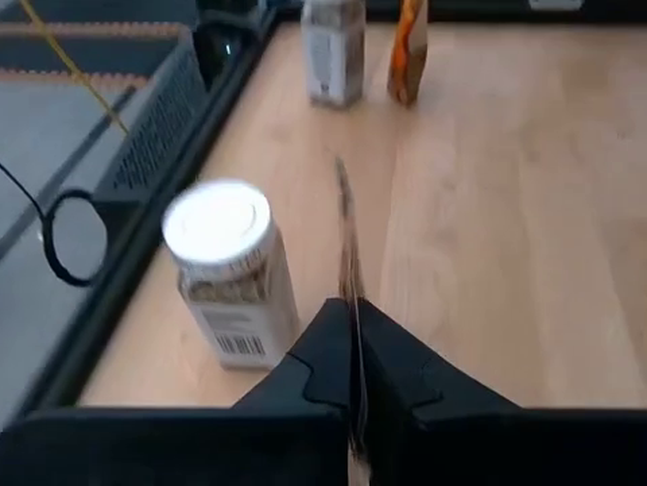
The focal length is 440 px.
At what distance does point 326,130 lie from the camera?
0.387m

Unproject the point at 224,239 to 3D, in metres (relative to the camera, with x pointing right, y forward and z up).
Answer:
(-0.039, 0.172, 0.001)

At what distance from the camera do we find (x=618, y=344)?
246 millimetres

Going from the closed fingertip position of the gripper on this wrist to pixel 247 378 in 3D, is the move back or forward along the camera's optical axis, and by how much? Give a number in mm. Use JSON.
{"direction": "forward", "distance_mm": 135}

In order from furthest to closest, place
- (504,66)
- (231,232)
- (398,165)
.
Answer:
1. (504,66)
2. (398,165)
3. (231,232)

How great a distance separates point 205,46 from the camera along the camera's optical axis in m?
0.478

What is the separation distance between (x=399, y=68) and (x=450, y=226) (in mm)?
159

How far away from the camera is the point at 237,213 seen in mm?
180

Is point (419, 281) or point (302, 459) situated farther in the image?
point (419, 281)

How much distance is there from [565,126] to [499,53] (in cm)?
12.6

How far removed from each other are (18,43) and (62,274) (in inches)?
85.40

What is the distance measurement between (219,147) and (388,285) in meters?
0.200

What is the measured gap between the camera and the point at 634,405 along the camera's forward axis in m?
0.225

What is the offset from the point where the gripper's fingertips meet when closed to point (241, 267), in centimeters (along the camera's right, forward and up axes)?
(-3.9, 6.4, 1.0)

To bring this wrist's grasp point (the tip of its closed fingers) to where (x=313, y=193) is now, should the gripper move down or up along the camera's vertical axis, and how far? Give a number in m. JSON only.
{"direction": "up", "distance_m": 0.058}

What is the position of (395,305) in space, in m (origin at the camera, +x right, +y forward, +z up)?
(0.044, 0.270, -0.039)

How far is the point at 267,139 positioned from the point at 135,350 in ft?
0.686

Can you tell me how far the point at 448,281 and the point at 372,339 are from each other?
0.687 feet

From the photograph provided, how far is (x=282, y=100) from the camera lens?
42.1cm

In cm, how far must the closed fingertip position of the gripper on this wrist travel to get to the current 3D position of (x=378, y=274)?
17.8

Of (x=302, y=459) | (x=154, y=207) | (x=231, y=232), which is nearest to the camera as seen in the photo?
(x=302, y=459)

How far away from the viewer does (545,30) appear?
0.473 meters

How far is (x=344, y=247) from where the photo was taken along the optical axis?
0.299 m

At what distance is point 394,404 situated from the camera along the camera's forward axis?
6.8 centimetres

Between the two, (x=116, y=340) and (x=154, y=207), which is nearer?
(x=116, y=340)

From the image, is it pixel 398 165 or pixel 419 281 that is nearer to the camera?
pixel 419 281

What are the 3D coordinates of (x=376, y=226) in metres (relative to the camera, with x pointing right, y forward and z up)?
(0.037, 0.312, 0.012)
